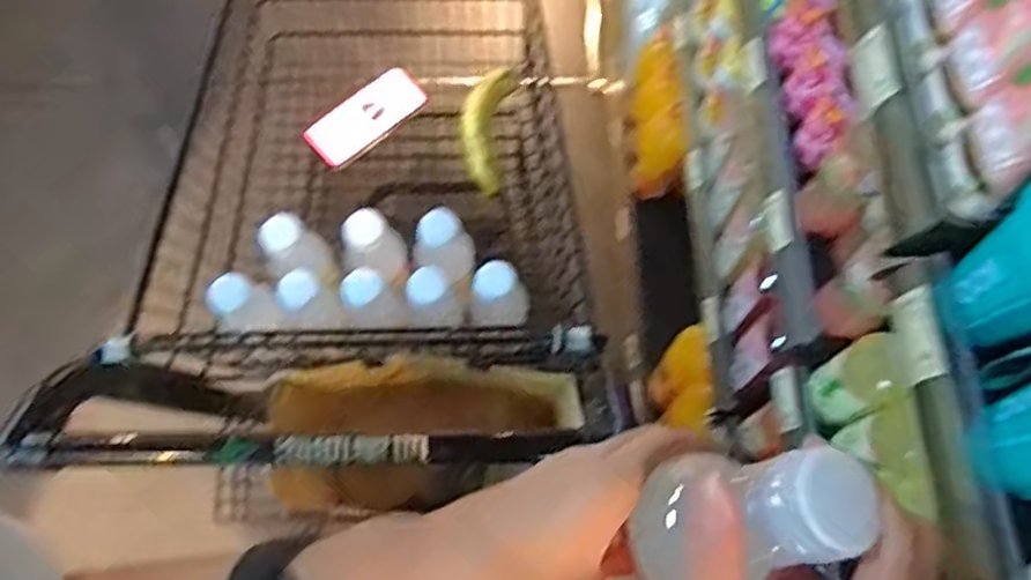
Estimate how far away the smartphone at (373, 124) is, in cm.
102.3
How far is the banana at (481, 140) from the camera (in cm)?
98.2
